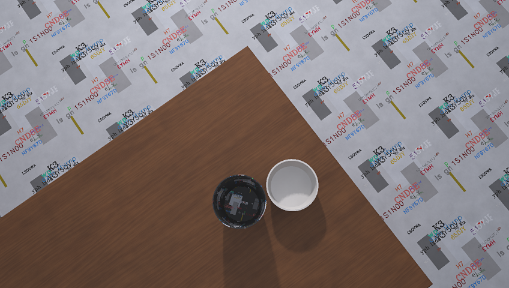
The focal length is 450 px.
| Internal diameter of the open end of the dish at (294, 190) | 8 centimetres |
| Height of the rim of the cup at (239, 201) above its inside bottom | 8 centimetres |
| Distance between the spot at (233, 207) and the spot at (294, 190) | 11 centimetres |
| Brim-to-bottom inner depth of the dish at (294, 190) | 3 centimetres |
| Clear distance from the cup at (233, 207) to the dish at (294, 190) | 1 centimetre |
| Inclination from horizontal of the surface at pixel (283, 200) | 1° |
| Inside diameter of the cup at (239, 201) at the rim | 8 centimetres |
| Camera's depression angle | 79° |
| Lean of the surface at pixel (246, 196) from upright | 90° |
